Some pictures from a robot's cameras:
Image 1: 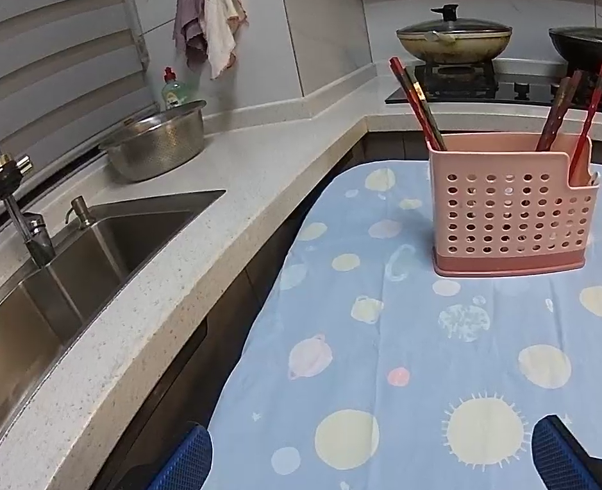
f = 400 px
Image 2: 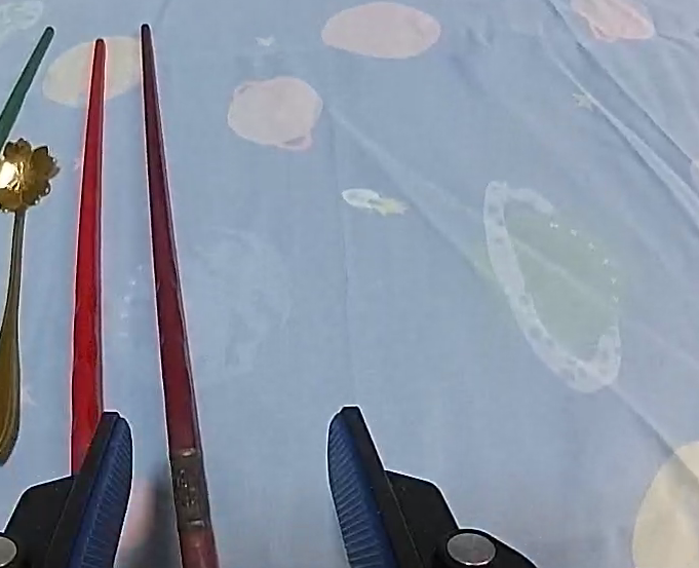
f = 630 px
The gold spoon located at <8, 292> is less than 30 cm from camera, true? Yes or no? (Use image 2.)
yes
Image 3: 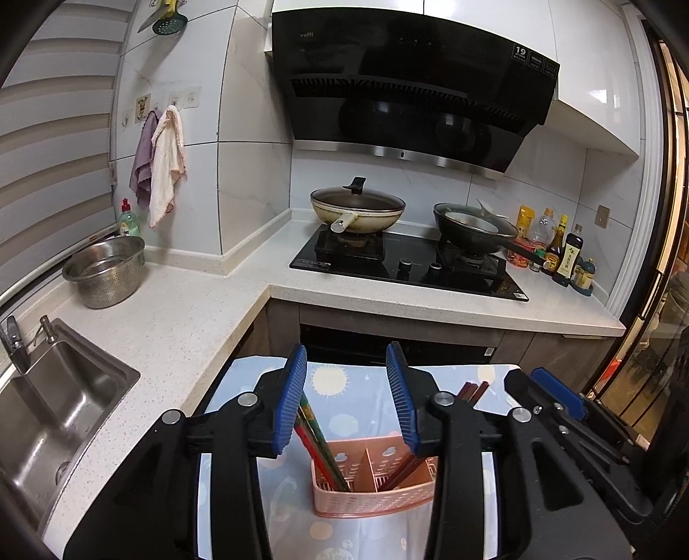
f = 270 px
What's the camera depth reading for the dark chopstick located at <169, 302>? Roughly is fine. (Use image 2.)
From where the picture was taken, the dark chopstick located at <169, 302> is about 17 cm away.
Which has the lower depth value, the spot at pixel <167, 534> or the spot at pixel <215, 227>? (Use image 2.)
Looking at the spot at pixel <167, 534> and the spot at pixel <215, 227>, the camera sits closer to the spot at pixel <167, 534>.
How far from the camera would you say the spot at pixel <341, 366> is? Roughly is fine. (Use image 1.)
In camera coordinates, the spot at pixel <341, 366> has a depth of 34 cm.
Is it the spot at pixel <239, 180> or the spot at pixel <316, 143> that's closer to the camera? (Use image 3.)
Checking the spot at pixel <239, 180> against the spot at pixel <316, 143>, the one with less depth is the spot at pixel <239, 180>.
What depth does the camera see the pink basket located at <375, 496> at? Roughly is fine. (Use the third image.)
Along the camera's viewing axis, the pink basket located at <375, 496> is 19 cm out.
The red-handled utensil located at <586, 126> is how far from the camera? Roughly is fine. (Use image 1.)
The red-handled utensil located at <586, 126> is at a depth of 33 cm.
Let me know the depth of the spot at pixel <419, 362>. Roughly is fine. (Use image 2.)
Looking through the camera, the spot at pixel <419, 362> is about 16 cm away.
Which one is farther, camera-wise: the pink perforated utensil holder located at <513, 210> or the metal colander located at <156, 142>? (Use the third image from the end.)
Between the pink perforated utensil holder located at <513, 210> and the metal colander located at <156, 142>, the more distant from the lens is the metal colander.
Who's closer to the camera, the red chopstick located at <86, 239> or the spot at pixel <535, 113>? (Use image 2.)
From the camera's viewpoint, the closer of the red chopstick located at <86, 239> and the spot at pixel <535, 113> is the red chopstick located at <86, 239>.
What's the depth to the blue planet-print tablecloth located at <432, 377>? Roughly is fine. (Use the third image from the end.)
The blue planet-print tablecloth located at <432, 377> has a depth from the camera of 30 cm.
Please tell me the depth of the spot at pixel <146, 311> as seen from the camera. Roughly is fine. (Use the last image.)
The spot at pixel <146, 311> is at a depth of 48 cm.
